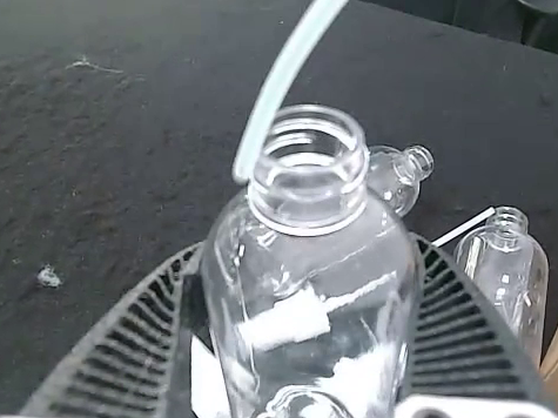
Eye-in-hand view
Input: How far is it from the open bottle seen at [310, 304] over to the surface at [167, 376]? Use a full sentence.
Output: A string stretched from the open bottle seen at [310, 304] to the surface at [167, 376] would measure 0.031 metres.
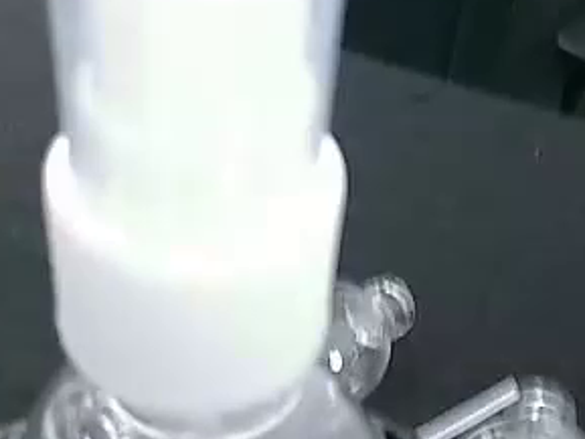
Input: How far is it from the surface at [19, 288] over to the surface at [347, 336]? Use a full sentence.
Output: A string stretched from the surface at [19, 288] to the surface at [347, 336] would measure 0.114 metres.
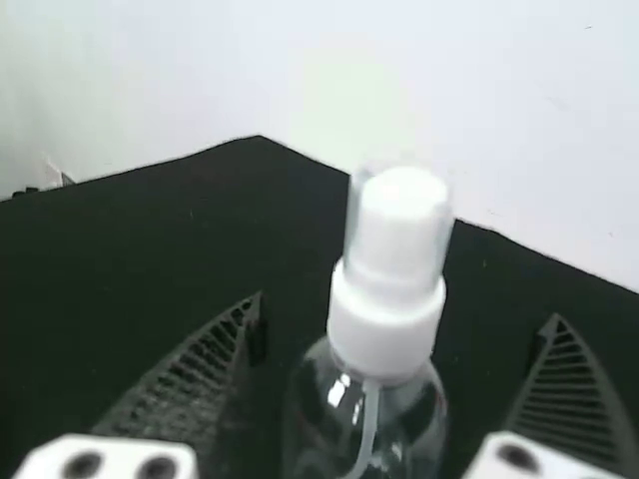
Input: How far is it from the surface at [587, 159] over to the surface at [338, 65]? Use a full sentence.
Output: A string stretched from the surface at [587, 159] to the surface at [338, 65] would measure 0.211 metres.
